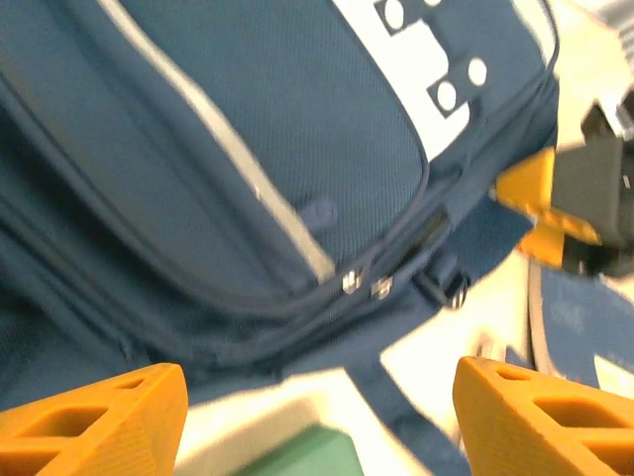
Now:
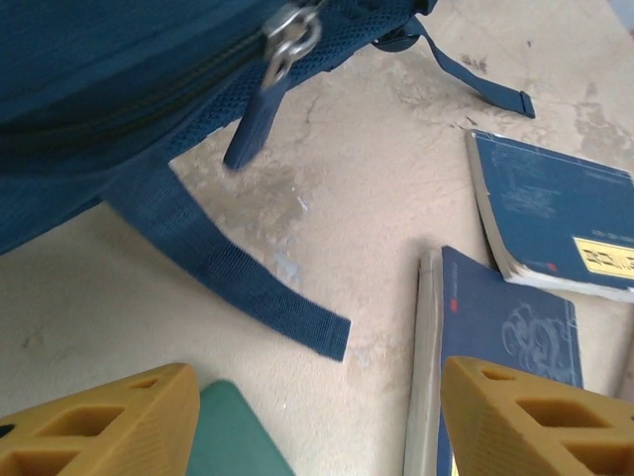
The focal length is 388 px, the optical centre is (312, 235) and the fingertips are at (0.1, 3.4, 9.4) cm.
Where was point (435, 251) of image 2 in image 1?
[499, 345]
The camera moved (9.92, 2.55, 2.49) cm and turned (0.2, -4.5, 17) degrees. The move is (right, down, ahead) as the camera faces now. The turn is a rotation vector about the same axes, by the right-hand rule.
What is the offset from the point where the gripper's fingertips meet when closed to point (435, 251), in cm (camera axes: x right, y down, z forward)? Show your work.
Match in image 1: (499, 345)
Lens distortion: small
With the camera's turn undone = (499, 345) rotated by (-0.2, 4.5, -17) degrees = (564, 285)
Parallax in x = 564 - 435 = 129 px
Pixels from centre = 564 - 312 = 252 px
Depth = (focal length * move right - pixels from centre * move ahead) / parallax = (388 * 9.92 - 252 * 2.49) / 129 = (3848.96 - 627.48) / 129 = 3221.48 / 129 = 25.0 cm
Right of the camera = (x - centre x) * depth / focal length = (435 - 312) * 25.0 / 388 = 7.9 cm
Down from the camera = (y - centre y) * depth / focal length = (251 - 235) * 25.0 / 388 = 1.0 cm
From the fingertips = (right, down, depth) - fingertips = (7.9, 1.0, 25.0) - (0.1, 3.4, 9.4) = (7.8, -2.4, 15.6) cm
Would closing now pinch that exact spot? no
